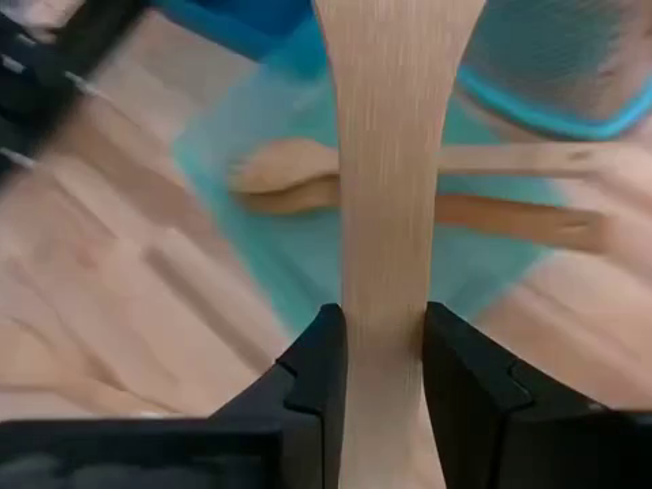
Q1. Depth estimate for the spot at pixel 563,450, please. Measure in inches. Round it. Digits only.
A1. 2

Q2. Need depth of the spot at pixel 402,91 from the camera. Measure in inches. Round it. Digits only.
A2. 3

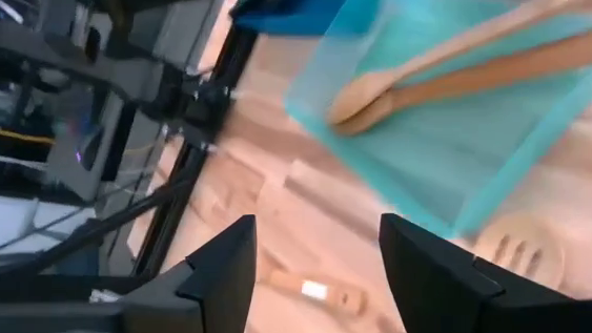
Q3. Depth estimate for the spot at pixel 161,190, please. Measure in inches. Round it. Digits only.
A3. 24

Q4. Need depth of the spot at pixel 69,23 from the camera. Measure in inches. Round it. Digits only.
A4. 8

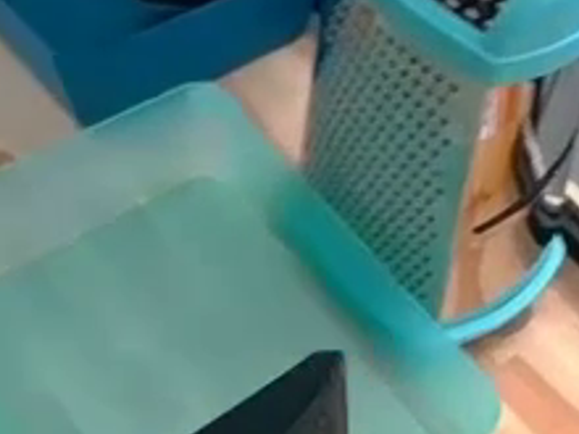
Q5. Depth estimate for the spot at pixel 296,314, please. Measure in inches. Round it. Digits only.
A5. 19

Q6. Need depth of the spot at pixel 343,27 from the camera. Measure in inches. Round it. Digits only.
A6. 15

